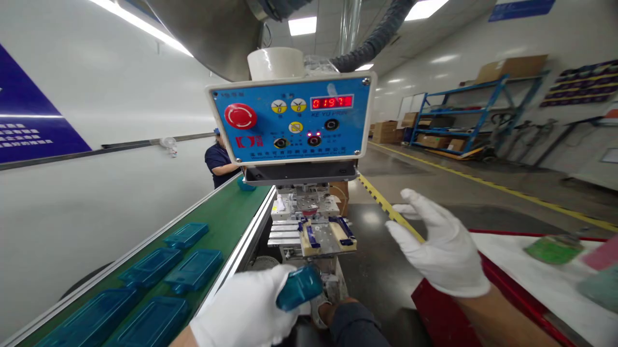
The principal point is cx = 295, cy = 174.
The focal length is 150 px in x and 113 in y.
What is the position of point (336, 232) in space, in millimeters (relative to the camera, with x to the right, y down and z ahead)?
(128, 238, 466)

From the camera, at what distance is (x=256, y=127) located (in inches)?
8.37

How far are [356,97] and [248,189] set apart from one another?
3.134 ft

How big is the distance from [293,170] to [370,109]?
183 mm

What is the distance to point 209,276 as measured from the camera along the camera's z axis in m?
0.425

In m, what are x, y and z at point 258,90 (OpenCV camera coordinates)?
(-0.046, -0.138, 0.186)

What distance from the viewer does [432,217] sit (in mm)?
175

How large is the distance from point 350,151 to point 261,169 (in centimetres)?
17.3

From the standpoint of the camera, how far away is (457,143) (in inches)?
161.11

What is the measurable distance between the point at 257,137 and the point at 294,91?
91 millimetres

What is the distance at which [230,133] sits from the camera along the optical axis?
8.54 inches

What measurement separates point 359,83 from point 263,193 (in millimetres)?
912

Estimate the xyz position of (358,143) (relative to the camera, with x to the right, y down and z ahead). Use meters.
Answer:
(0.094, -0.062, 0.225)

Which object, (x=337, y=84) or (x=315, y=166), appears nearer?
(x=337, y=84)

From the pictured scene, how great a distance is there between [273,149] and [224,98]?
4.06 inches

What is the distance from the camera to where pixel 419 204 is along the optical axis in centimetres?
18.2

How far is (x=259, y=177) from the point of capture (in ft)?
1.018

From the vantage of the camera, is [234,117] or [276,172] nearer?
[234,117]

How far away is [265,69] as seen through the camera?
0.228m

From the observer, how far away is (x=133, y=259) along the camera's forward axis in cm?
50.8
